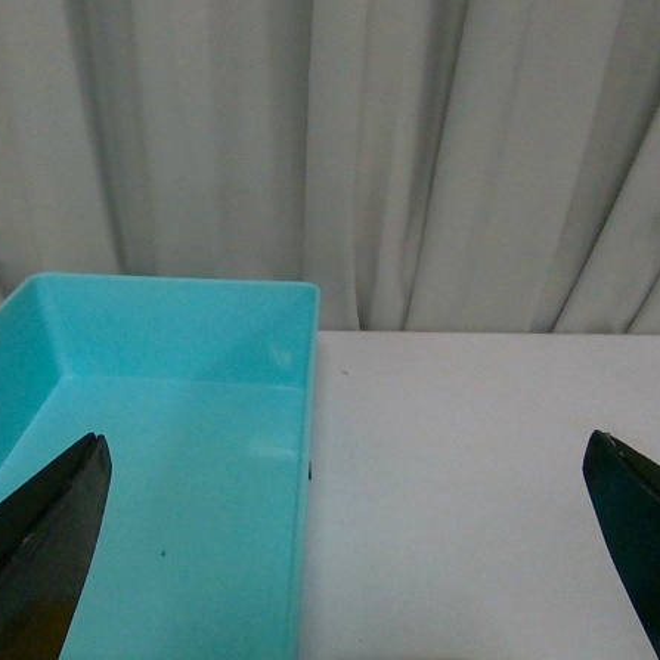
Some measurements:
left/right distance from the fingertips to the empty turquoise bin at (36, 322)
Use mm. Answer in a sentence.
Taken left-right from the claw, the empty turquoise bin at (36, 322) is located 216 millimetres left.
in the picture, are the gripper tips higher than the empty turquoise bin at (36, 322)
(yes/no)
No.
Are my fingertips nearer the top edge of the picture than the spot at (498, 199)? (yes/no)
No.
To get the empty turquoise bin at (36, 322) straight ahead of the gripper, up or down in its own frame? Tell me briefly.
Shift down.
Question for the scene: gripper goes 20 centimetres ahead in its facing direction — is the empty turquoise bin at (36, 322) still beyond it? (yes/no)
Yes
